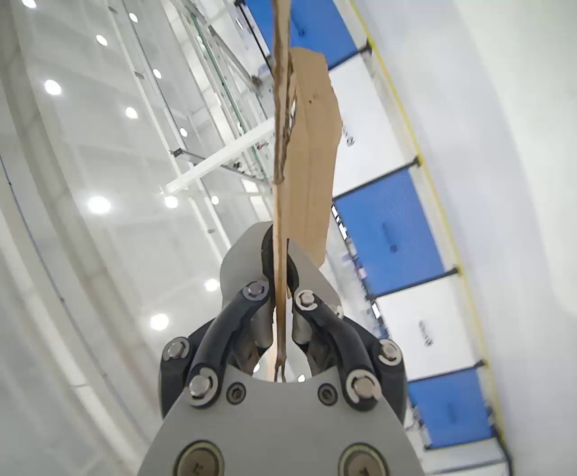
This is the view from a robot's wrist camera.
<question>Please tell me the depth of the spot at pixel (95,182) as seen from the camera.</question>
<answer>3.04 m.</answer>
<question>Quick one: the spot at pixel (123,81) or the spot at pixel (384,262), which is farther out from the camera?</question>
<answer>The spot at pixel (123,81).</answer>
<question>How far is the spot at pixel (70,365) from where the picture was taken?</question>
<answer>2.67 m.</answer>
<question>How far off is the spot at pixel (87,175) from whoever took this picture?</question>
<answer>2.97 m.</answer>
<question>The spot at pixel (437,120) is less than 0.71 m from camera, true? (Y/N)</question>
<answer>N.</answer>
